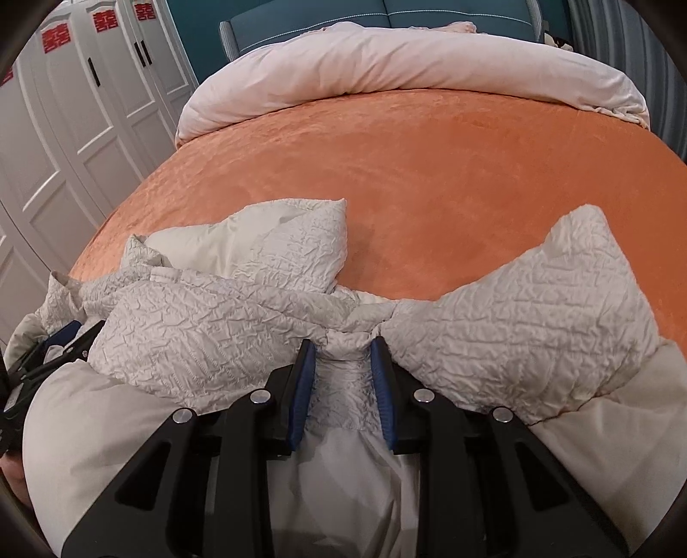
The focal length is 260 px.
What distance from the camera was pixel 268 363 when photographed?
11.4cm

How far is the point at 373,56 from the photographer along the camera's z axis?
0.462 metres

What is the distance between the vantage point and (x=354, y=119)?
0.398 metres

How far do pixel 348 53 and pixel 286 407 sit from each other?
721 millimetres

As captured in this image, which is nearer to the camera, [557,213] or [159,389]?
[159,389]

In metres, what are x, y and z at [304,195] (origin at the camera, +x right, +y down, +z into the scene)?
(-0.040, -0.087, 0.261)

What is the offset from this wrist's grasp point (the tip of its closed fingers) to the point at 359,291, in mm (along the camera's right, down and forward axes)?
(9, -30, 25)

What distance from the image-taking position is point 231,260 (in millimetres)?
173

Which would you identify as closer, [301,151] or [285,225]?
[285,225]

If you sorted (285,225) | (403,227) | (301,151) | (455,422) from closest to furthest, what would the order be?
(455,422)
(285,225)
(403,227)
(301,151)

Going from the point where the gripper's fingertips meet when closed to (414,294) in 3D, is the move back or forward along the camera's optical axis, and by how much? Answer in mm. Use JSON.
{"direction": "forward", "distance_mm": 27}

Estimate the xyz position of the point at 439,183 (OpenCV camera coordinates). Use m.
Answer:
(0.089, -0.089, 0.222)

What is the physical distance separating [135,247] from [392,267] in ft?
0.738

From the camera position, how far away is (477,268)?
6.13 inches

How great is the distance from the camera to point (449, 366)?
90 mm

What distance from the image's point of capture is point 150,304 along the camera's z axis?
119 millimetres

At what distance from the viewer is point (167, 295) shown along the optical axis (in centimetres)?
12.4

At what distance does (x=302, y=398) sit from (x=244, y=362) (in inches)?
1.52

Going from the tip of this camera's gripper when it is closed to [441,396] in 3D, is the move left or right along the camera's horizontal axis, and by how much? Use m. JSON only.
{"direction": "right", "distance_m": 0.030}

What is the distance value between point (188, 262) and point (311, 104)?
604 millimetres

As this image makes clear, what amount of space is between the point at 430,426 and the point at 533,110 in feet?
1.933

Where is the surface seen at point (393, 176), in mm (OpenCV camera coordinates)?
(50, -103, 246)

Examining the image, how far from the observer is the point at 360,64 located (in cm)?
48.5

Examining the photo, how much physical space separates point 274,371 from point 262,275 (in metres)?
0.068

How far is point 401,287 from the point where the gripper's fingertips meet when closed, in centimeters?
5.8

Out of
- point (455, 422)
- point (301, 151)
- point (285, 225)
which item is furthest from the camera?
point (301, 151)
